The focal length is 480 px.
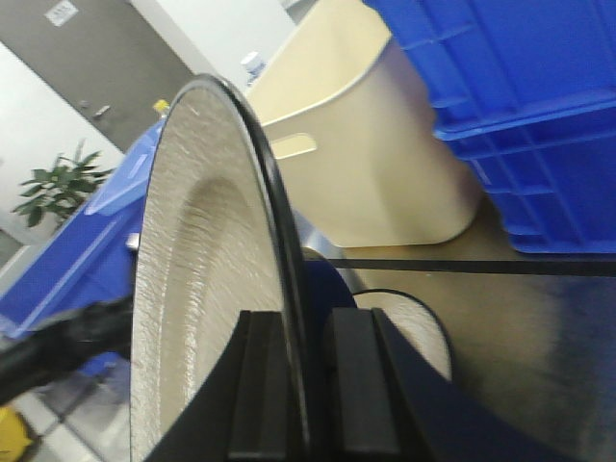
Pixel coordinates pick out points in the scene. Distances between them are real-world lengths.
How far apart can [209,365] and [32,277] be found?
93.6 cm

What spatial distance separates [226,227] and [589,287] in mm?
351

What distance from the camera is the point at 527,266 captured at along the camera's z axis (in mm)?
462

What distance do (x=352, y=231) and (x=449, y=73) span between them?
0.30m

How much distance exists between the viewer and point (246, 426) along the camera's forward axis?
0.251ft

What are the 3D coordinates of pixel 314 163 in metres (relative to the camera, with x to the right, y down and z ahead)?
(0.009, -0.056, 0.530)

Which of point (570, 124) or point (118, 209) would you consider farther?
point (118, 209)

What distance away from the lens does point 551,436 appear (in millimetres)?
349

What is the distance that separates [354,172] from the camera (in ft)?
1.67

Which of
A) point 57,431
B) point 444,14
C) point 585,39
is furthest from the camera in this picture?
point 57,431

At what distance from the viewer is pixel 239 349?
9.8cm

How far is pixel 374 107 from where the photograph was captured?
1.421ft

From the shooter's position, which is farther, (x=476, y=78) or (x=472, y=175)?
(x=472, y=175)

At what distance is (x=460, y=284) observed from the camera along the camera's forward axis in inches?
19.55

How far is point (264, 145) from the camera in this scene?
10.6cm

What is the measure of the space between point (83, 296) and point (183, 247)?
0.67 meters

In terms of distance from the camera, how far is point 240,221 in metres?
0.19

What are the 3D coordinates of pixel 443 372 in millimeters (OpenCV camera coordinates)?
(106, 124, 372)

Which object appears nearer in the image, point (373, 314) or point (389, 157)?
point (373, 314)

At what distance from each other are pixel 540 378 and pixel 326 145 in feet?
0.93

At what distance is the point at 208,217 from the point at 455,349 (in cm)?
32.5

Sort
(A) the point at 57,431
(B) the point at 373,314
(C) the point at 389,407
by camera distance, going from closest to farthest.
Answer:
(C) the point at 389,407 < (B) the point at 373,314 < (A) the point at 57,431

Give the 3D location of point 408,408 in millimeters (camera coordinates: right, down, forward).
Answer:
(16, 32, 77)
